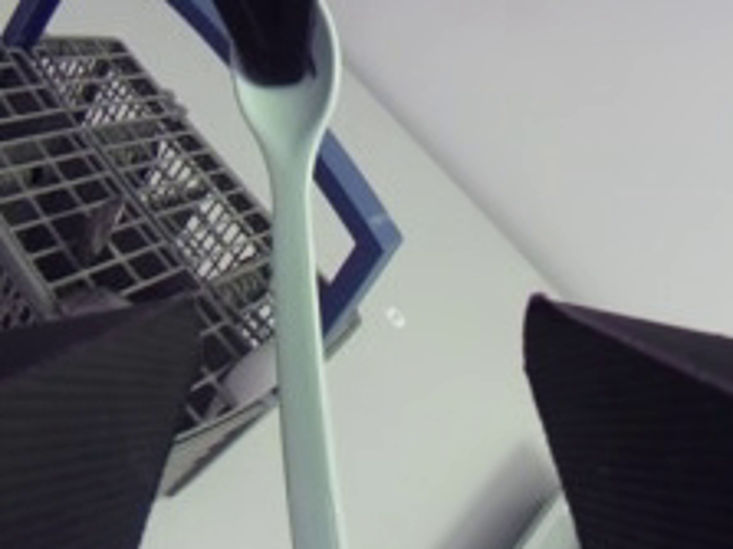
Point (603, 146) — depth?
757 mm
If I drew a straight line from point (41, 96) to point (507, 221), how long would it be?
597 mm
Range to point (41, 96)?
336 mm
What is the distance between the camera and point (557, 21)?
742 mm
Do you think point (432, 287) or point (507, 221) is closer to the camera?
point (432, 287)
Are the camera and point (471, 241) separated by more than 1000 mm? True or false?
false
